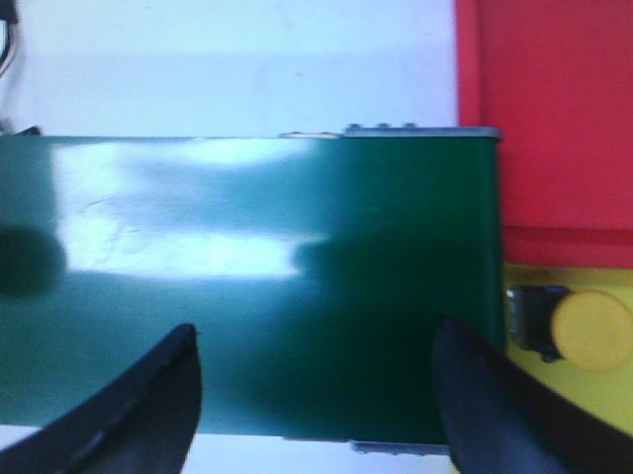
[INFO] gripper tip distance to the yellow-capped button: 17.3 cm
